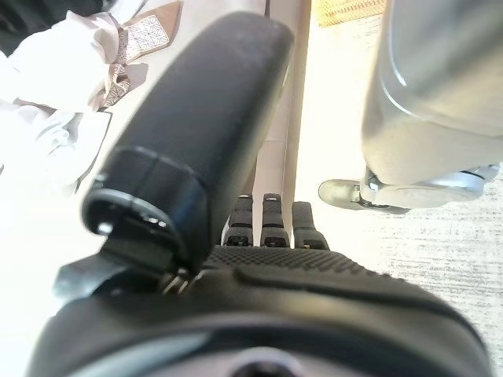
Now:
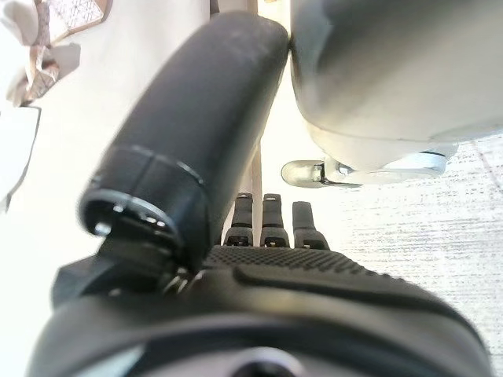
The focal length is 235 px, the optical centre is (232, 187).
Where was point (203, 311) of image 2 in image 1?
on the gripper
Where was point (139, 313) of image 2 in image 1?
on the gripper
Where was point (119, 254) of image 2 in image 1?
on the gripper
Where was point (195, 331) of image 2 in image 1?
on the gripper
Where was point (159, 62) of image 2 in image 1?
hidden
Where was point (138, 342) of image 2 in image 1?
on the gripper
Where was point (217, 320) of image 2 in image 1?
on the gripper
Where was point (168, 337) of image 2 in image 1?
on the gripper
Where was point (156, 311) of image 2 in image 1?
on the gripper
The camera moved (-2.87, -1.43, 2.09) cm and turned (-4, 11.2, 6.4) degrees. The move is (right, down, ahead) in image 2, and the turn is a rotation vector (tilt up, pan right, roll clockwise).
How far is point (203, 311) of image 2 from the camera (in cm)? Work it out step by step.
Match in image 1: it moves with the camera, so can't triangulate
Estimated depth ≈ 4.3 cm
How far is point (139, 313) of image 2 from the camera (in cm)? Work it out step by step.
Match in image 1: it moves with the camera, so can't triangulate
Estimated depth ≈ 4.3 cm
